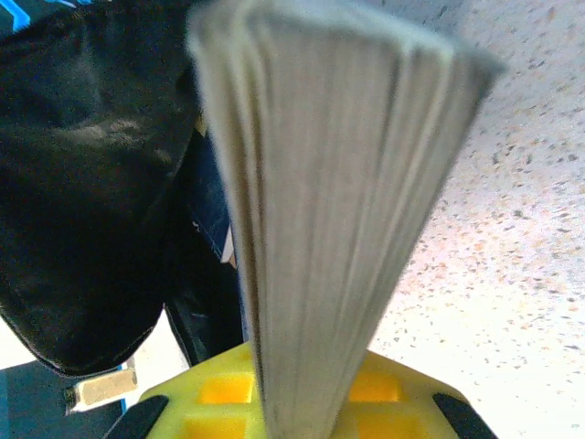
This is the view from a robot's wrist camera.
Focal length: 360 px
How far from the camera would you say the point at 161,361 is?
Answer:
About 535 mm
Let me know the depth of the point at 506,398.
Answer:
About 191 mm
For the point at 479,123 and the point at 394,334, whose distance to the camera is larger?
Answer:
The point at 394,334
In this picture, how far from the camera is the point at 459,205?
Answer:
About 208 mm
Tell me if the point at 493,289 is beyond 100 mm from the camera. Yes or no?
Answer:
Yes
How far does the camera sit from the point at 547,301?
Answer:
About 177 mm
